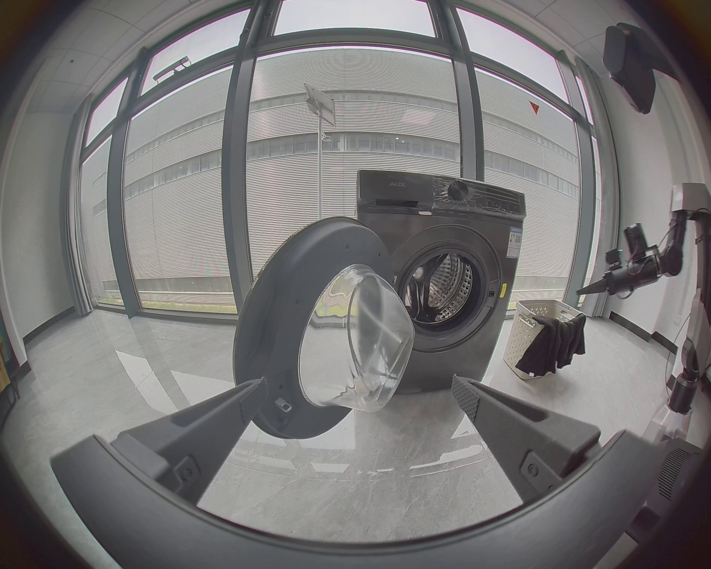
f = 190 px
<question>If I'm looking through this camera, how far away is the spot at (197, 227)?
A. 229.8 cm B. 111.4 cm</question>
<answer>B</answer>
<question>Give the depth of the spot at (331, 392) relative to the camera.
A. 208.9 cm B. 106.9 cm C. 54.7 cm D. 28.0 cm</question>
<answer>D</answer>
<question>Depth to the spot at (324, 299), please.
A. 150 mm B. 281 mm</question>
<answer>B</answer>
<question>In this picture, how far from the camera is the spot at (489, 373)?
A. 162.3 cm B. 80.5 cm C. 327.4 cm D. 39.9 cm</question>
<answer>B</answer>
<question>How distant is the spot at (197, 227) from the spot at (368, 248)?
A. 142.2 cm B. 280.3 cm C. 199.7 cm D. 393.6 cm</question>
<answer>A</answer>
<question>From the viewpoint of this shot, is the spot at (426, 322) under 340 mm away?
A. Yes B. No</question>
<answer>B</answer>
